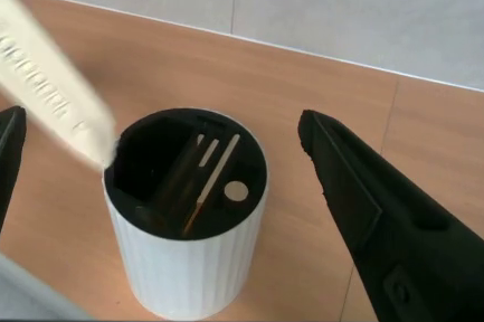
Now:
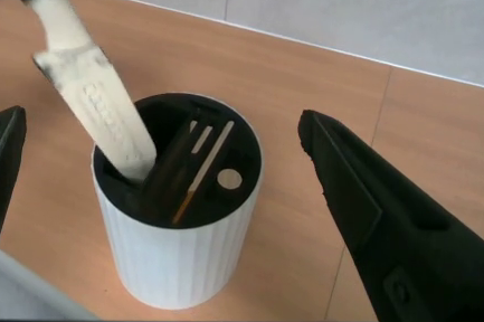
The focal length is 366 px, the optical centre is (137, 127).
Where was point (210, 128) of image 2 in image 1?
[217, 141]
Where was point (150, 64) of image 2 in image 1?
[158, 76]
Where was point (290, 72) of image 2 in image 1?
[296, 82]
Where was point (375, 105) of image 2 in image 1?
[382, 114]
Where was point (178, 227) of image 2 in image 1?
[186, 238]
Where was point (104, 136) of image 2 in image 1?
moved
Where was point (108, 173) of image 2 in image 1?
[118, 187]
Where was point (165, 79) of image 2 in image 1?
[173, 92]
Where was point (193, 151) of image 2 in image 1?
[201, 164]
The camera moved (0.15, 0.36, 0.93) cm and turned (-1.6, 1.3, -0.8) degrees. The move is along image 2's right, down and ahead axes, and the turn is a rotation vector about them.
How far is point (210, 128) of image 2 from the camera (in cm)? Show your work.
Same point in image 1: (217, 141)
Lens distortion: small
Corrected for the turn = (217, 141) rotated by (1.6, -1.3, 0.8) degrees = (208, 132)
Parallax in y = 132 - 128 = 4 px, too small to triangulate
Depth ≈ 32.5 cm
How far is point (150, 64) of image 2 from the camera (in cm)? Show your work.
Same point in image 1: (158, 76)
Lens distortion: small
Corrected for the turn = (158, 76) rotated by (1.6, -1.3, 0.8) degrees = (151, 66)
Parallax in y = 66 - 64 = 2 px, too small to triangulate
Depth ≈ 72.2 cm
